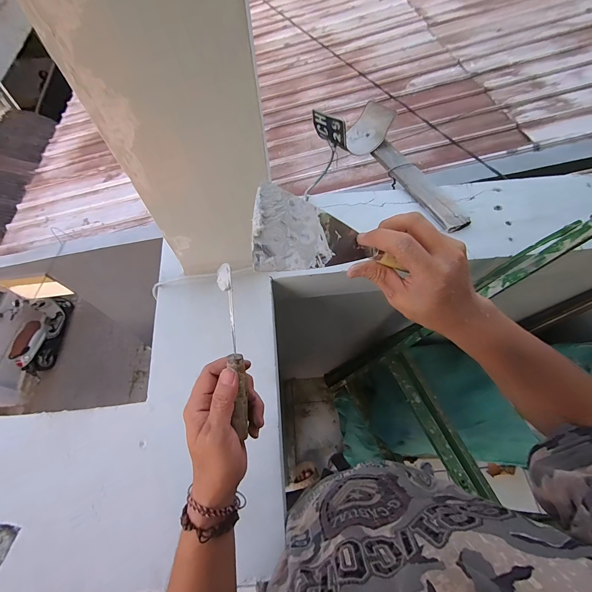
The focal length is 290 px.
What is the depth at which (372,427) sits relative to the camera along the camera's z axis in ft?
3.49

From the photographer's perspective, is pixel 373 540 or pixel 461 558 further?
pixel 373 540

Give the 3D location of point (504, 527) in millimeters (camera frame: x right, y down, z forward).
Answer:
(159, 177, 224)

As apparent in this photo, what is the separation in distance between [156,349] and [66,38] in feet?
1.34

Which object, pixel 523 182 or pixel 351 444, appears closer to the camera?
pixel 523 182

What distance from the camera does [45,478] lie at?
423 mm

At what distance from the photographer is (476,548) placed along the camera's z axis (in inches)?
8.20

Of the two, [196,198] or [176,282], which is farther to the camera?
[176,282]

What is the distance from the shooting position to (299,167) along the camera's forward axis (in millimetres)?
2302

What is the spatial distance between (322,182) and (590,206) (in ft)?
5.91

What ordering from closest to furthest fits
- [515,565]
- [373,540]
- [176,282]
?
1. [515,565]
2. [373,540]
3. [176,282]

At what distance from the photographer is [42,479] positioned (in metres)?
0.42

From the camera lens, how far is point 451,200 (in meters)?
0.66

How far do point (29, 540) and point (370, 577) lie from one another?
469mm

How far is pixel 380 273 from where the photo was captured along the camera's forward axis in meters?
0.28

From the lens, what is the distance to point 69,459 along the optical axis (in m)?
0.44

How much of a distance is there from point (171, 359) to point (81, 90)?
0.38m

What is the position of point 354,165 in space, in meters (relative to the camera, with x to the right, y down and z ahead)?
(0.450, -1.002, 2.251)

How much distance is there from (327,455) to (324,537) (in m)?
1.04

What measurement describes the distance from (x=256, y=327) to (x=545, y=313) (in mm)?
1072

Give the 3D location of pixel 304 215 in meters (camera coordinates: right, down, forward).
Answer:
(0.007, -0.066, 0.240)

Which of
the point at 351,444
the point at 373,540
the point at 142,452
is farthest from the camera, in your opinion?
the point at 351,444

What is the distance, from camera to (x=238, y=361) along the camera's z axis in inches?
11.13
